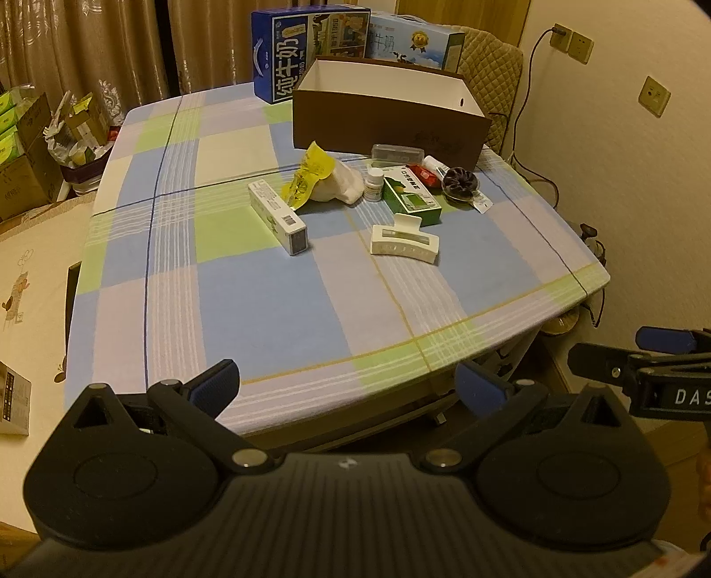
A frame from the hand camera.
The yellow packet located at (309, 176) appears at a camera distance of 43.5 centimeters.
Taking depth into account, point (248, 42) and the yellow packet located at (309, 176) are 144.0 centimeters apart.
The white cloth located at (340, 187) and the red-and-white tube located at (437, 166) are 18.7 centimeters apart.
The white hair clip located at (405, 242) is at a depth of 40.2 centimeters.
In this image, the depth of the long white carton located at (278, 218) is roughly 39.7 centimeters.
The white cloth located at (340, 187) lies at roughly 46.3 centimeters from the camera.
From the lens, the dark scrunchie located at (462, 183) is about 49.2 centimeters away.
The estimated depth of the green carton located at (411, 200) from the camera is 45.1 centimeters.
